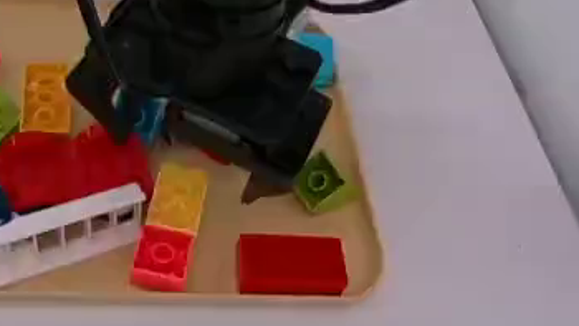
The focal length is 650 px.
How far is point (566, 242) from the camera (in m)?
0.467
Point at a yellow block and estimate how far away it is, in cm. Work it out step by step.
Location: (177, 197)
Edges: (154, 192), (202, 203)
Apparent size = √((202 - 154)² + (203 - 192)²) = 49 px
True size ≈ 3.1 cm
Distance from the camera = focal length × true size / apparent size = 650 × 3.1 / 49 = 41.1 cm
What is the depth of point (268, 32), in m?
0.279
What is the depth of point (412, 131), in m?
0.514
